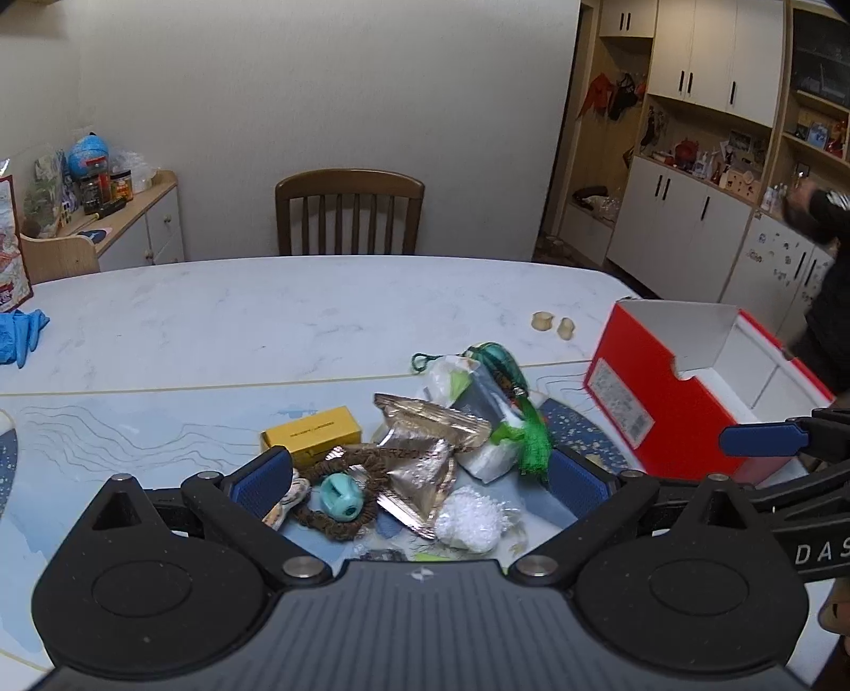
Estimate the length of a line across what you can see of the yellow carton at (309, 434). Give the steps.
Physical size ≈ 3.6 cm
Edges: (304, 416), (318, 461)
Size in pixels = √((318 − 304)² + (461 − 416)²) = 47 px
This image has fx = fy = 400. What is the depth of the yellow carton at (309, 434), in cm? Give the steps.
Distance from the camera = focal length × physical size ÷ size in pixels = 400 × 3.6 ÷ 47 = 30.6 cm
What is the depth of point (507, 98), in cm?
108.9
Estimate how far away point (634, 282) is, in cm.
241.3
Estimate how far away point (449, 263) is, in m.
0.638
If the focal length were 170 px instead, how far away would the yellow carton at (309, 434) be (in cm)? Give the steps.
Distance from the camera = focal length × physical size ÷ size in pixels = 170 × 3.6 ÷ 47 = 13.0 cm
